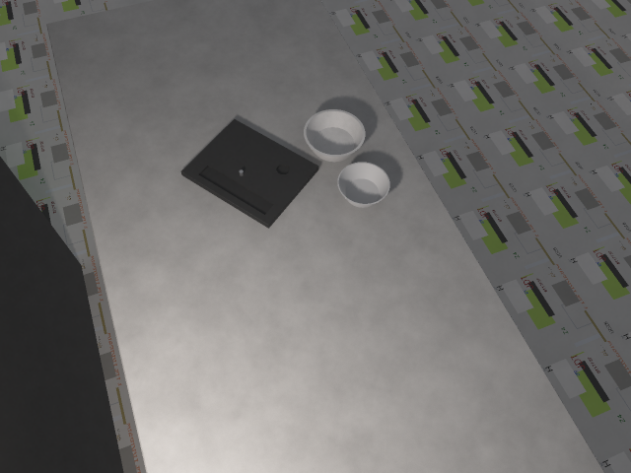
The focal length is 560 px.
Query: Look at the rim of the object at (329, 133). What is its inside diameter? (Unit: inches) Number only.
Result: 3.9
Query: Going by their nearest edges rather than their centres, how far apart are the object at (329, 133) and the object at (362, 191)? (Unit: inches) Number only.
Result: 0.7
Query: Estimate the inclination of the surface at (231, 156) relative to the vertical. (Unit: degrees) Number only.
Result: 90
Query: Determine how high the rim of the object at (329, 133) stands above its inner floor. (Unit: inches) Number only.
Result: 1.1
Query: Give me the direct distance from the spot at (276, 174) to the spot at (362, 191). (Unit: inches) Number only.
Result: 5.8
